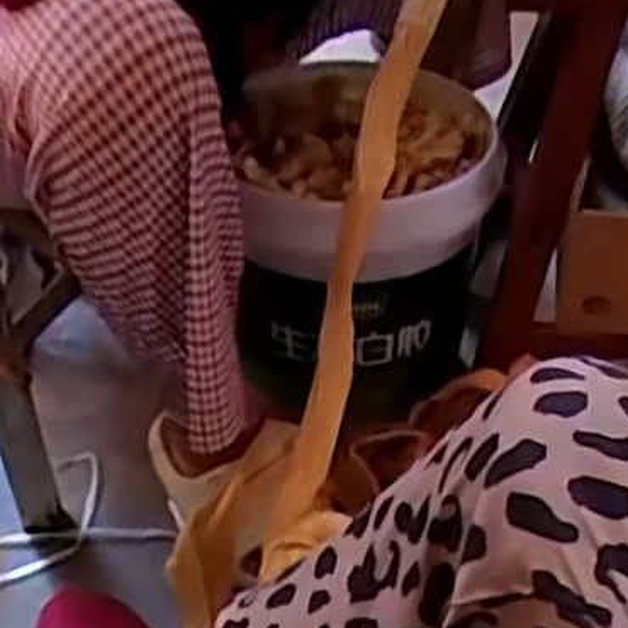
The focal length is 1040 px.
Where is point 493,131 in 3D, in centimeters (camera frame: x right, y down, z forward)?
(15.5, -15.7, 90.0)

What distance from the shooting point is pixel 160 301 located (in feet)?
2.329

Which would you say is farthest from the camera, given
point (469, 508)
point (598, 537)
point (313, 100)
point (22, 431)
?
point (313, 100)

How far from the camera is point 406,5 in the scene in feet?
2.530

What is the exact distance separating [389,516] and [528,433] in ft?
0.346

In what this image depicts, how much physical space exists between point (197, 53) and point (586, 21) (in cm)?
33.9

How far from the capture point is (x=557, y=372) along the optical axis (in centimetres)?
41.8

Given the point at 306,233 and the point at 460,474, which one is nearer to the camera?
the point at 460,474

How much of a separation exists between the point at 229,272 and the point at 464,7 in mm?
430

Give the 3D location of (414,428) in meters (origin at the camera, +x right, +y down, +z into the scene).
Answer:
(0.089, 0.101, 0.904)

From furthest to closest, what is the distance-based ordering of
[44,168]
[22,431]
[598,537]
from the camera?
[22,431], [44,168], [598,537]

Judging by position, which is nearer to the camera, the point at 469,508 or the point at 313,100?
the point at 469,508

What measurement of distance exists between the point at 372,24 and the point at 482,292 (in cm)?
32.1

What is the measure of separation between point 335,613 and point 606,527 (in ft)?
0.577

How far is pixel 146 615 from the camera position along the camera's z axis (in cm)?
86.5

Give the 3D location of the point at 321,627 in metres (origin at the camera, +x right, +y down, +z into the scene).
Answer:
(0.004, 0.155, 0.505)

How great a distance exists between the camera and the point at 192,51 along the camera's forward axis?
630 millimetres

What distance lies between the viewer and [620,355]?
0.900m

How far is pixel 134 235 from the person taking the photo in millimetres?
670

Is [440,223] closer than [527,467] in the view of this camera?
No

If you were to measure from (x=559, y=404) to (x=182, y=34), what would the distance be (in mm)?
348

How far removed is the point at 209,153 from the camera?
665 mm

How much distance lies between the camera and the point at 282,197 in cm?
83.3
